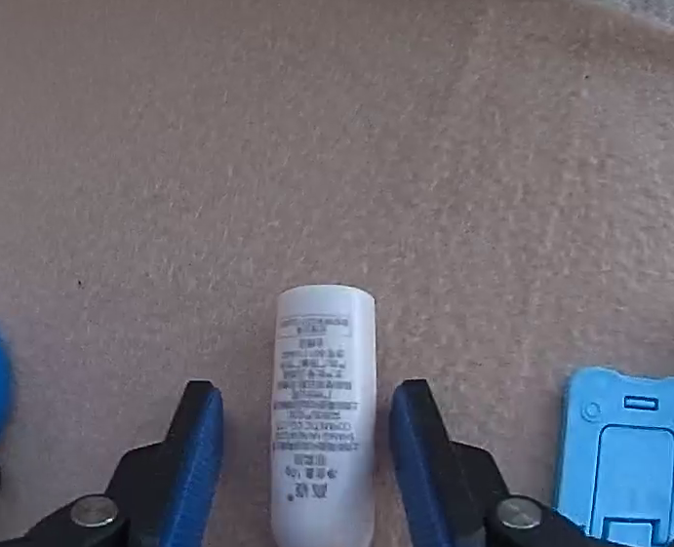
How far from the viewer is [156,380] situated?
0.14 meters

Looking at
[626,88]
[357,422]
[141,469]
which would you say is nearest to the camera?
[141,469]

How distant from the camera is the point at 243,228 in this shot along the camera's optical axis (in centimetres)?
15.0

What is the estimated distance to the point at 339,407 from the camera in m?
0.11

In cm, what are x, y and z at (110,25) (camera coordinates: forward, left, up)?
(17.9, 7.5, 8.2)

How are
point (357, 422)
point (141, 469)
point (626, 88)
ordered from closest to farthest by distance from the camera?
1. point (141, 469)
2. point (357, 422)
3. point (626, 88)

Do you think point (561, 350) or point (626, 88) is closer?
point (561, 350)

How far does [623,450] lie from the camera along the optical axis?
0.12 m

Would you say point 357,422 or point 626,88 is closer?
point 357,422

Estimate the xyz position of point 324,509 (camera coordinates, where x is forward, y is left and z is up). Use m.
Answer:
(0.105, 0.002, -0.043)

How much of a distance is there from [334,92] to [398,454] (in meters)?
0.10

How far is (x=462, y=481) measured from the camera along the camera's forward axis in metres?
0.09

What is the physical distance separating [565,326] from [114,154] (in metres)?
0.13

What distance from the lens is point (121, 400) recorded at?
13.6 cm

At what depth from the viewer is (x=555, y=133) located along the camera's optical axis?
0.15 meters

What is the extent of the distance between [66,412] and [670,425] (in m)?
0.14

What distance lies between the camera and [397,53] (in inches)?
6.50

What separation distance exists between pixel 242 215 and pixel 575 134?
9.2 cm

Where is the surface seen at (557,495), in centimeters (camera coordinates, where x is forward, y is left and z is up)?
(11.5, -4.6, -4.7)

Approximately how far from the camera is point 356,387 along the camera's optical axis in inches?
4.48

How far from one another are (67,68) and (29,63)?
17mm

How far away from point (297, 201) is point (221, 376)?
0.156 feet

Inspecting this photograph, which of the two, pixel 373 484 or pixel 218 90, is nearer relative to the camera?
pixel 373 484
